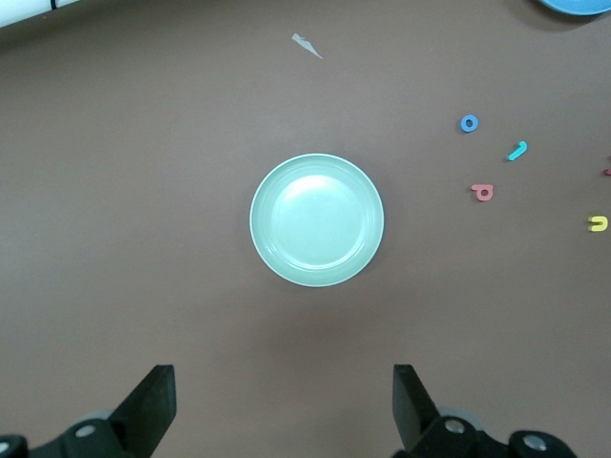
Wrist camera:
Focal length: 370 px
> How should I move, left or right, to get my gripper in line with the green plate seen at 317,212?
right
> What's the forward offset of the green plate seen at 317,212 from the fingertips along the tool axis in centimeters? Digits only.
41
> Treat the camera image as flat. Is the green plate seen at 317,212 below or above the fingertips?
above
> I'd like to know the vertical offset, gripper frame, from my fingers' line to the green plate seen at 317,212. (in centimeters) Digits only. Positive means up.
6
